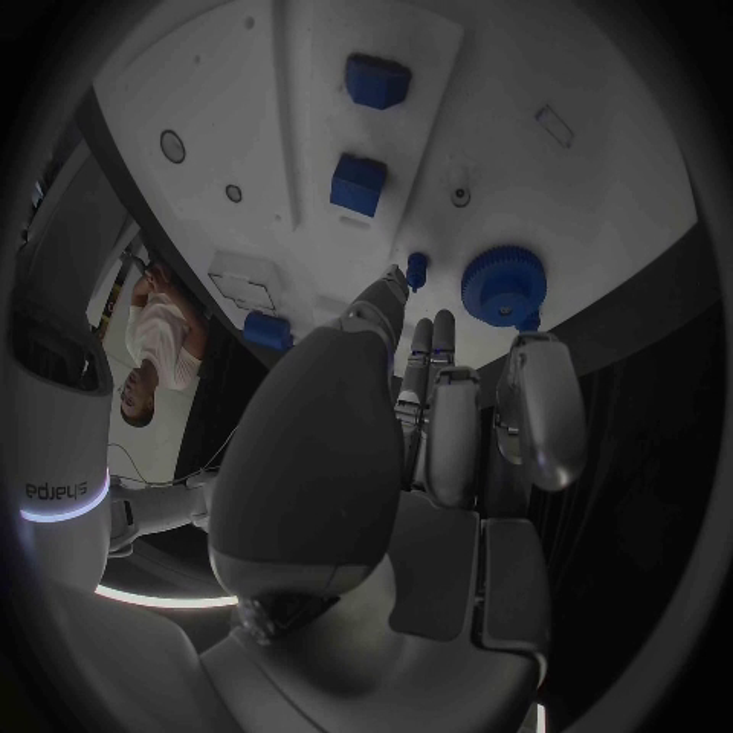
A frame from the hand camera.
How far off is pixel (231, 405) from whoever took this picture in mm?
=> 1124 millimeters, roughly.
What is the direct line distance between pixel (487, 351) and the point at (501, 284) in mm?
=> roughly 116 millimeters
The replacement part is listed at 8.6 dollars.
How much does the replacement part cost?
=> The replacement part costs 8.6 dollars.
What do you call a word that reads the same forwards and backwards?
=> A palindrome
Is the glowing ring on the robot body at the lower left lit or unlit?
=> The ring is lit.
Camera-to-small blue peg at (416, 271) range in mm?
=> 129 millimeters, roughly.
Which is nearest the camera out of pixel (332, 158) and the point at (501, 284)?
=> It looks like pixel (332, 158) is nearer.
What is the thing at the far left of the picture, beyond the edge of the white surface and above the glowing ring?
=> A person in a light top
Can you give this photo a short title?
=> Robot hand reaching for blue parts
